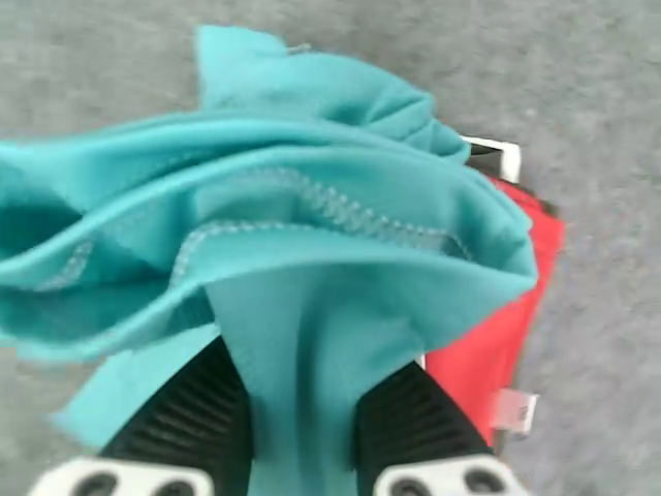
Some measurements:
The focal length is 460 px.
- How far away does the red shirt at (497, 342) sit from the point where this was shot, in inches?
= 7.7
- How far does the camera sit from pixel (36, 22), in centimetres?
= 23.6
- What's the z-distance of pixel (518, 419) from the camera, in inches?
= 7.1
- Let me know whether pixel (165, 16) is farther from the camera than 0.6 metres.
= nope
